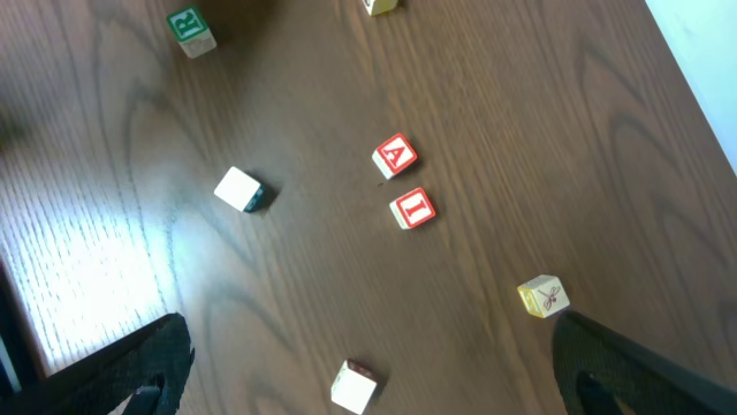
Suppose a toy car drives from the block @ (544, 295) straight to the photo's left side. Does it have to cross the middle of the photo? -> yes
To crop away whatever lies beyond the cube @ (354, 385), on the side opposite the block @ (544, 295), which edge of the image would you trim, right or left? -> left
